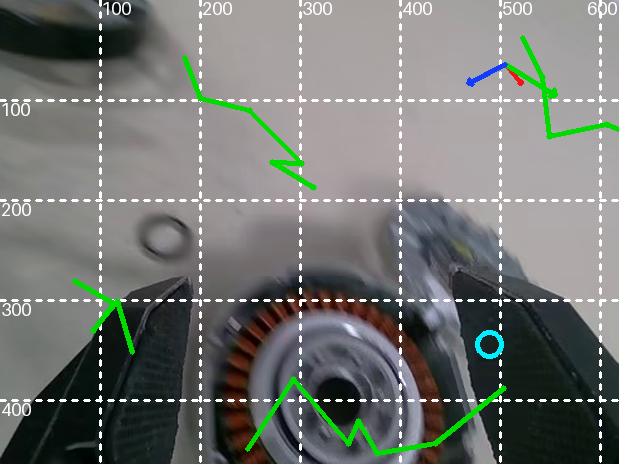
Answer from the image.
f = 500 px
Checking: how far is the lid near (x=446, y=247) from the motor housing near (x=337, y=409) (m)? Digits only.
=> 0.091
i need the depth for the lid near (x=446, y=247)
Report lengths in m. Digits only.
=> 0.207
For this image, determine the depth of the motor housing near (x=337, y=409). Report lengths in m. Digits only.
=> 0.144
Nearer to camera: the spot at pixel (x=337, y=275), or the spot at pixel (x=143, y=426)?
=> spot at pixel (x=143, y=426)
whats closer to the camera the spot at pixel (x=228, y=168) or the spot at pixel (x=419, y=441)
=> spot at pixel (x=419, y=441)
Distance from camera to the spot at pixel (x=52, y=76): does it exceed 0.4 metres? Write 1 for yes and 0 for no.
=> 0
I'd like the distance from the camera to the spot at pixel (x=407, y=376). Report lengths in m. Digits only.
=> 0.157
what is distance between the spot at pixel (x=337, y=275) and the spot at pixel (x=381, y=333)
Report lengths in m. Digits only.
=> 0.025
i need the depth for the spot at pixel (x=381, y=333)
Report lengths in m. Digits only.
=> 0.164
